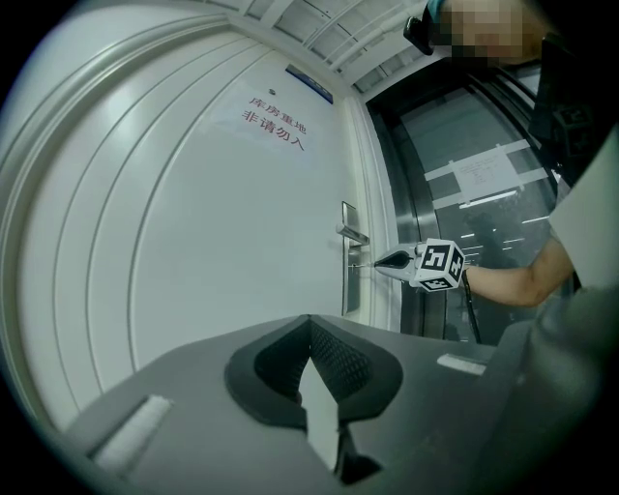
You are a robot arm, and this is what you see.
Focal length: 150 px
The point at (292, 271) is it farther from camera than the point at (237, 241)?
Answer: yes
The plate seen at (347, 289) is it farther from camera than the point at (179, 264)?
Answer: yes
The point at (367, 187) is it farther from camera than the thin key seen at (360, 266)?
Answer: yes
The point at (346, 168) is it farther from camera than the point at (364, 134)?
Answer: no
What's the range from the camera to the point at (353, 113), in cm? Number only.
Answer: 62.8
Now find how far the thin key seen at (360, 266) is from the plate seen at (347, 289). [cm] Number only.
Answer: 8.5
